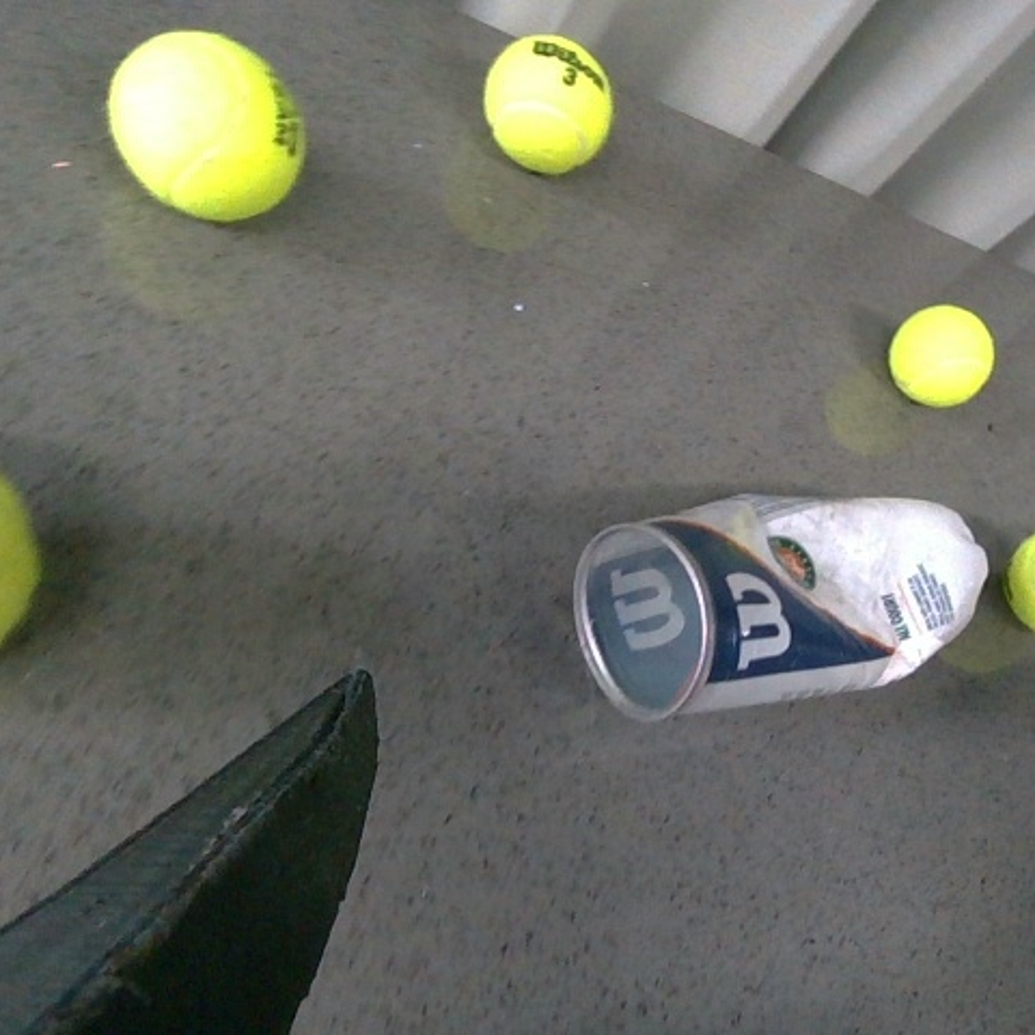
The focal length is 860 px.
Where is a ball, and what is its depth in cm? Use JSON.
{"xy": [208, 134], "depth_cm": 31.0}
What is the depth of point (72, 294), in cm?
30.5
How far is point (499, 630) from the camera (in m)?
0.336
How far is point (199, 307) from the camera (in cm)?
33.1
